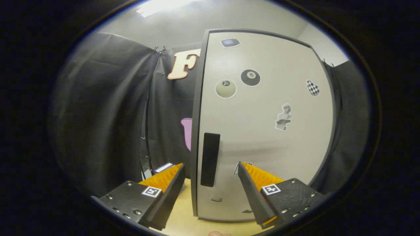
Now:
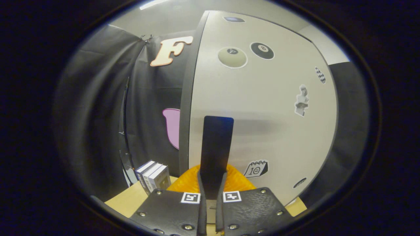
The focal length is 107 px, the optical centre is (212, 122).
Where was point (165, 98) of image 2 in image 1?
[182, 109]
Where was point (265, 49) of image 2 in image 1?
[253, 75]
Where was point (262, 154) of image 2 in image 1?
[247, 159]
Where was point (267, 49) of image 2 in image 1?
[255, 75]
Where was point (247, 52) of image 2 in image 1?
[237, 82]
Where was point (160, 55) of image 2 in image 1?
[175, 68]
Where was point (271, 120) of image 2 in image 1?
[253, 135]
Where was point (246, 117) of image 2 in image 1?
[234, 133]
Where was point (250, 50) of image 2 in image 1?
[240, 79]
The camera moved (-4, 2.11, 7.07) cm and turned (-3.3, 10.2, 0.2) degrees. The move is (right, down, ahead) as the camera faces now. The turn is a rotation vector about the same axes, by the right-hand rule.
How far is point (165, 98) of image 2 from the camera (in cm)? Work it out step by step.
In image 1: (182, 109)
Lens distortion: too large to triangulate
Estimated depth ≈ 54.3 cm
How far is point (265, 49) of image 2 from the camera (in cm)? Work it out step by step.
In image 1: (253, 75)
Lens distortion: too large to triangulate
Estimated depth ≈ 12.4 cm
